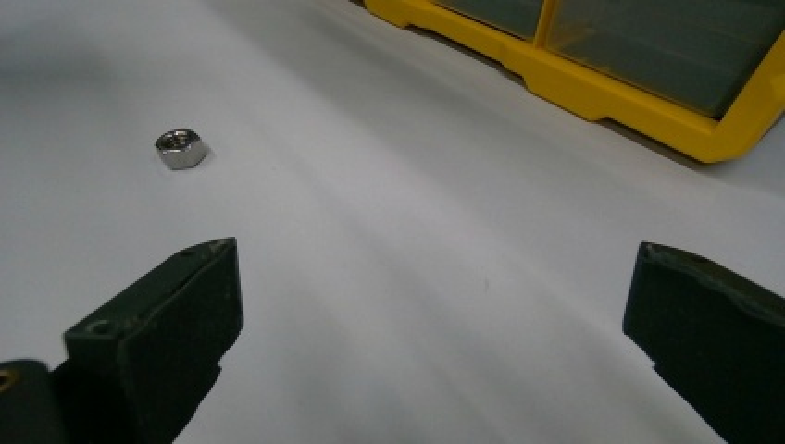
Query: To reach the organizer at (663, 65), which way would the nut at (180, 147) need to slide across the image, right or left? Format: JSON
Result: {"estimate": "right"}
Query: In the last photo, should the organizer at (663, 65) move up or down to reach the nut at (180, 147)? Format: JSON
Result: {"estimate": "down"}
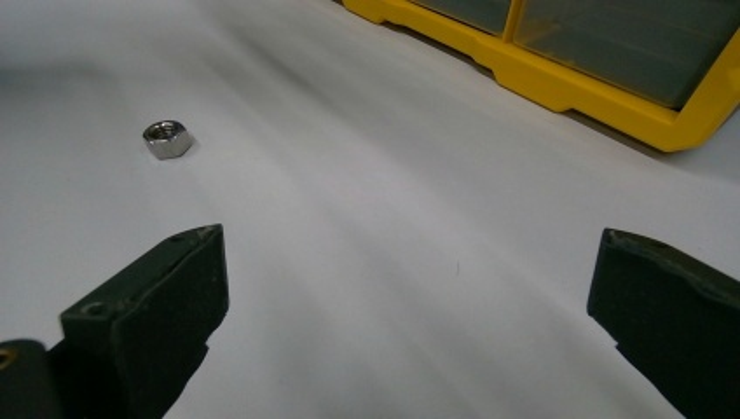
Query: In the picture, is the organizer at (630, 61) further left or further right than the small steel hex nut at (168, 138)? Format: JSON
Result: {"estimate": "right"}
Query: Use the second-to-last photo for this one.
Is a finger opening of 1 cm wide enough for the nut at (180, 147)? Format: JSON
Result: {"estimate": false}
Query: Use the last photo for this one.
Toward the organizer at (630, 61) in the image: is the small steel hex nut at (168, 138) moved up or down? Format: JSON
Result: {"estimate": "up"}
